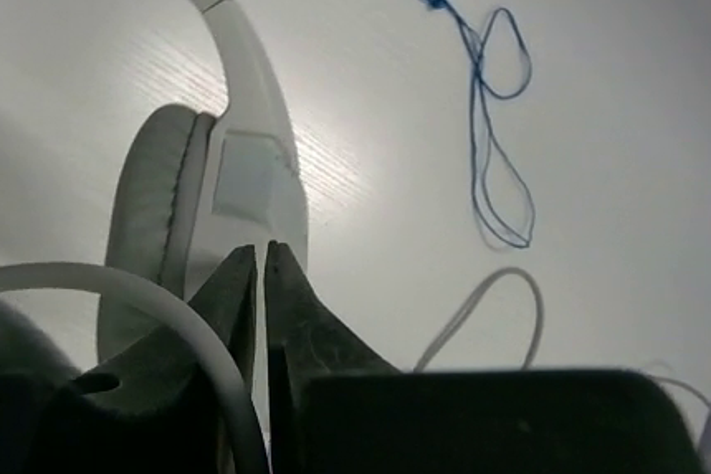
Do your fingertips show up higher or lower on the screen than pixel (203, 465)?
higher

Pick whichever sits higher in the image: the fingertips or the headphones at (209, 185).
the headphones at (209, 185)

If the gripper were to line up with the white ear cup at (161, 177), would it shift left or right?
left

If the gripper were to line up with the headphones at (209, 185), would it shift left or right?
left

